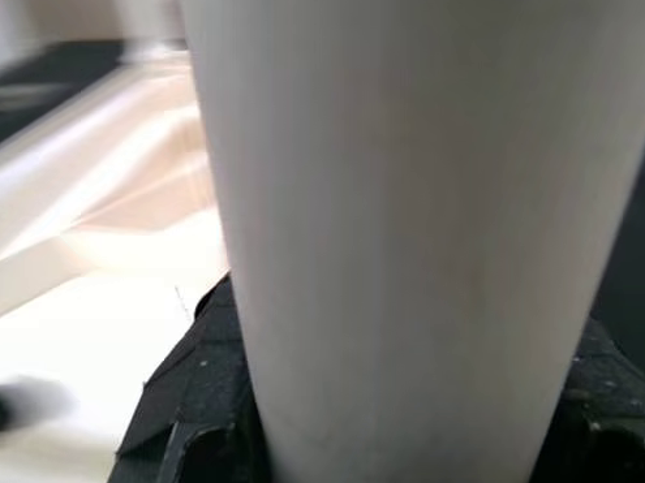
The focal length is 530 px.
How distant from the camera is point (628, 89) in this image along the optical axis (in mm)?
41

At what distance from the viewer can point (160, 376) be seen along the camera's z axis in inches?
2.61

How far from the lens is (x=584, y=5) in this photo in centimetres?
3.6

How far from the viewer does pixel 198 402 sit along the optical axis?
0.202ft

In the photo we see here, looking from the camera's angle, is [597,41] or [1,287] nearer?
[597,41]

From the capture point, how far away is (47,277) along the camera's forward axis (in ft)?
0.981

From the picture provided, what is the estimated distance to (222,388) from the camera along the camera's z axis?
0.063 metres

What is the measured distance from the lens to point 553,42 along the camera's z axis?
0.122ft

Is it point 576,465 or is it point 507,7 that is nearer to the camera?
point 507,7

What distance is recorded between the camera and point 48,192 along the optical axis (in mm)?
361

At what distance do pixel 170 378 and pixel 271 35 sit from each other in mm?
44

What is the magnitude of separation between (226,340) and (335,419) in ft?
0.069

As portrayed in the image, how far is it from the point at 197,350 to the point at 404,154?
4.0 centimetres

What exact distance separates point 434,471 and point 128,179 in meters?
0.346

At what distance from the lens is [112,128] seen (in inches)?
16.11

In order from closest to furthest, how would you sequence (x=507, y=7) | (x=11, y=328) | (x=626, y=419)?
1. (x=507, y=7)
2. (x=626, y=419)
3. (x=11, y=328)

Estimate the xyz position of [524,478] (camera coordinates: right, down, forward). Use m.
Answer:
(0.024, 0.027, 0.063)

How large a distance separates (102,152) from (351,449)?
0.378m

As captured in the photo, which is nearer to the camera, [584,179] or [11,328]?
[584,179]

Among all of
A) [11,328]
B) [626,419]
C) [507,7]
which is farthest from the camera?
[11,328]

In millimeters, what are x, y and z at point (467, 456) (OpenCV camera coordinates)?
(15, 22, 55)

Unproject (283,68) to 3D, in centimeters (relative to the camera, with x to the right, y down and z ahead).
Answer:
(-0.3, -1.4, 4.1)
